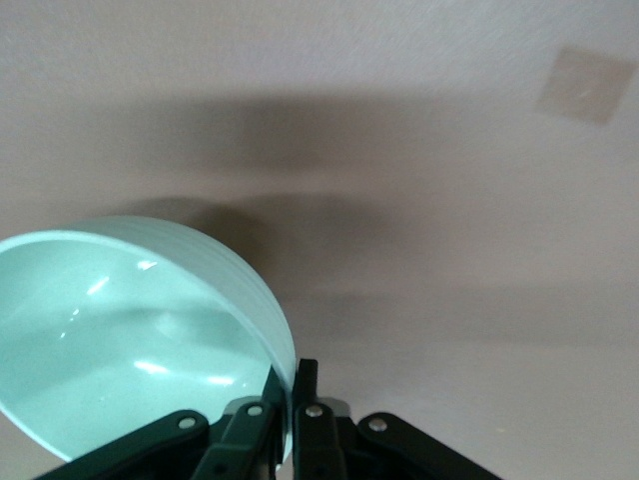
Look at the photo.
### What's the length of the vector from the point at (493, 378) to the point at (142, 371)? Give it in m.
0.188 m

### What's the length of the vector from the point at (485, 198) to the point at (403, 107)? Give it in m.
0.055 m

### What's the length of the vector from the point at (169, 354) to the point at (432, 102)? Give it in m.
0.172 m

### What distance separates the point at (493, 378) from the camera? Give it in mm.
217 mm

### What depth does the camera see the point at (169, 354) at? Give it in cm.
19.5 cm

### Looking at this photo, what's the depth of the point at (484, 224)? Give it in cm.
17.9 cm

